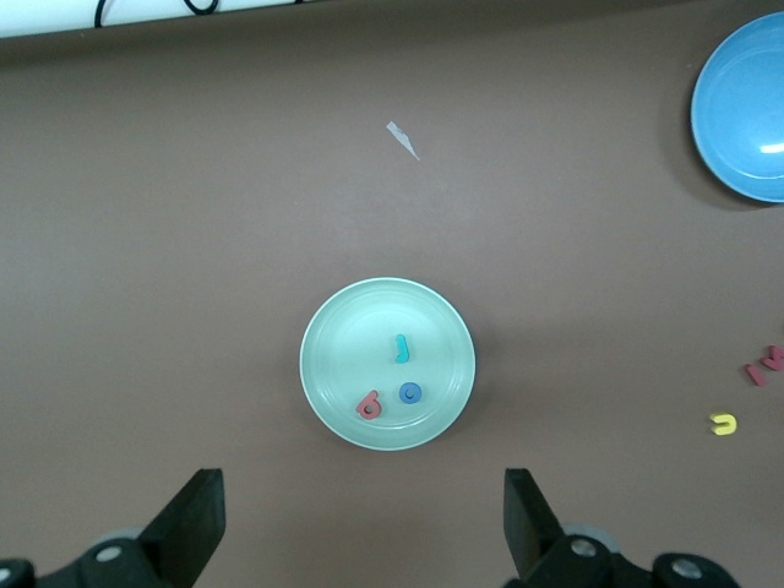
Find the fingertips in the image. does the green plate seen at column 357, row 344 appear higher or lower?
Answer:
higher
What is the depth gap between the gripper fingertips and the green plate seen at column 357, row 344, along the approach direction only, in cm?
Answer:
38.8
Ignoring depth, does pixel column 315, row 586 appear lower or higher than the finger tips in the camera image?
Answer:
lower
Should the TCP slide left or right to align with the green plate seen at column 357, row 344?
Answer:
left
